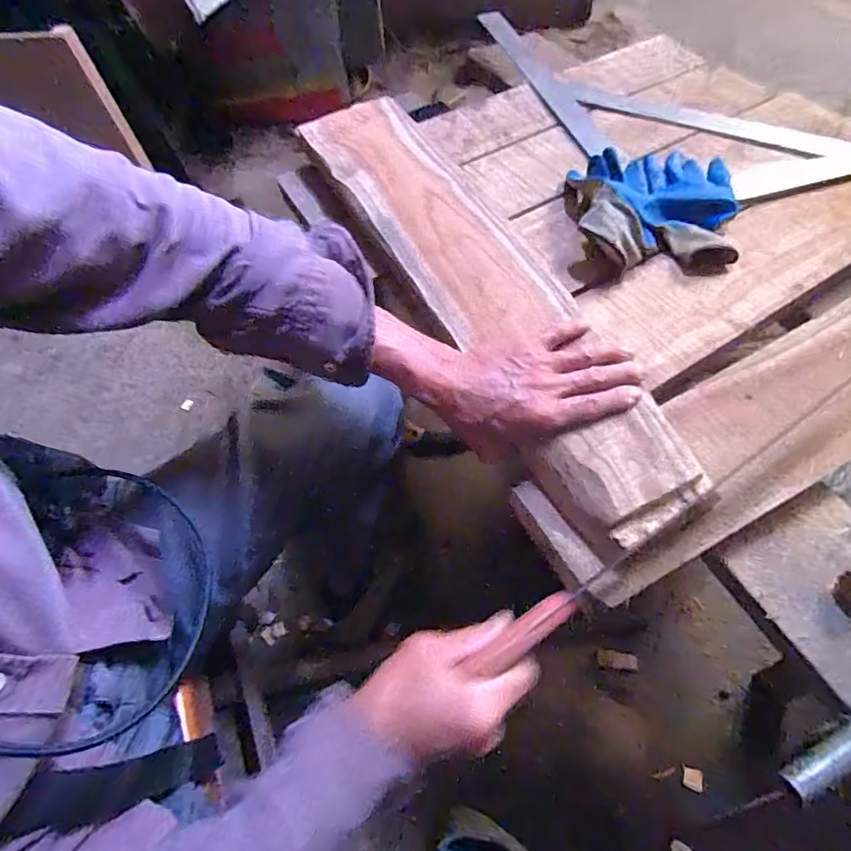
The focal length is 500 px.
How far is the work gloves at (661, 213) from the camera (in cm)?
57.6
